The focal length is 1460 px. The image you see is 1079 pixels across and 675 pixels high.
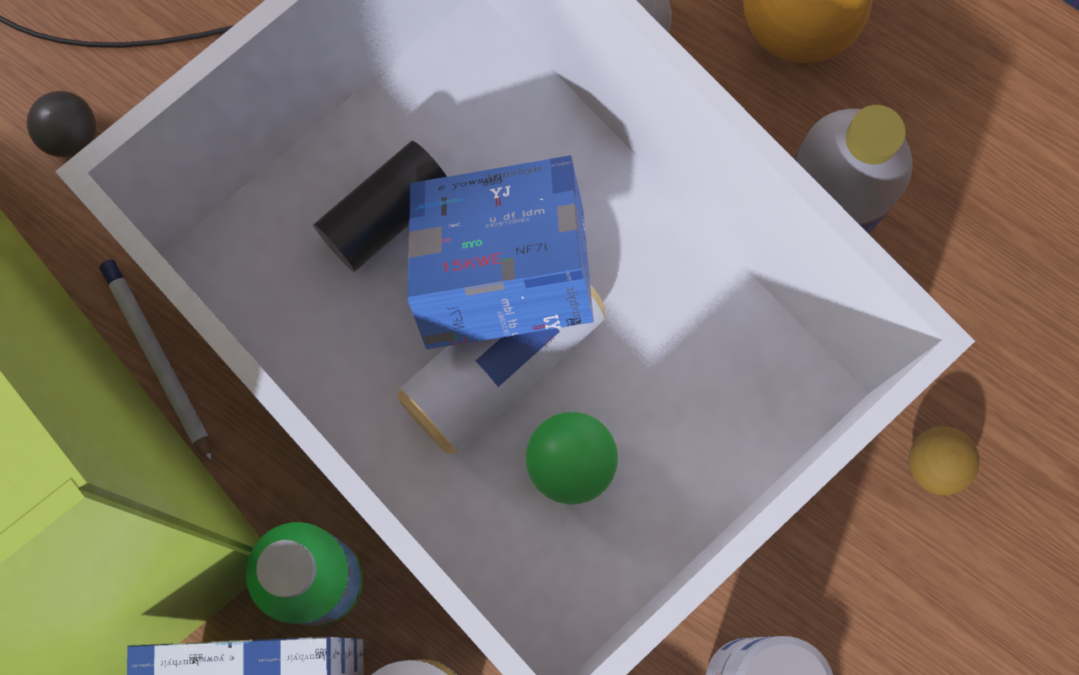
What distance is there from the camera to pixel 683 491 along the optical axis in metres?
0.920

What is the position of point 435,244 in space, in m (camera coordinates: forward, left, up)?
(0.865, 0.062, 0.055)

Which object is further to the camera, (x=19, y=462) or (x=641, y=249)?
(x=641, y=249)

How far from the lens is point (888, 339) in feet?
2.741

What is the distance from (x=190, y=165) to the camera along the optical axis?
87.2 cm

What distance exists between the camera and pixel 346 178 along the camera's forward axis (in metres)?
0.960

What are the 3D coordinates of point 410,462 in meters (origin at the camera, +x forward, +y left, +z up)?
(0.921, 0.081, -0.079)

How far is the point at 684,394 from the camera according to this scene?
933mm

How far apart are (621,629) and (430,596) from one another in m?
0.121

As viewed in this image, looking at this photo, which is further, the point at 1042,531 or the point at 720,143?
the point at 1042,531

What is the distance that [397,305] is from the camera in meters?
0.943

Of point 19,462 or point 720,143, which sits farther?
point 720,143

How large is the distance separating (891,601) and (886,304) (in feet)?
0.709

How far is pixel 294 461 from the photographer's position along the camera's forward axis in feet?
3.029

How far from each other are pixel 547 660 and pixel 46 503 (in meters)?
0.450

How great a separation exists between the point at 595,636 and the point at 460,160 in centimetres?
32.0

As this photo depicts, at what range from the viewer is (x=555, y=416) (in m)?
0.890
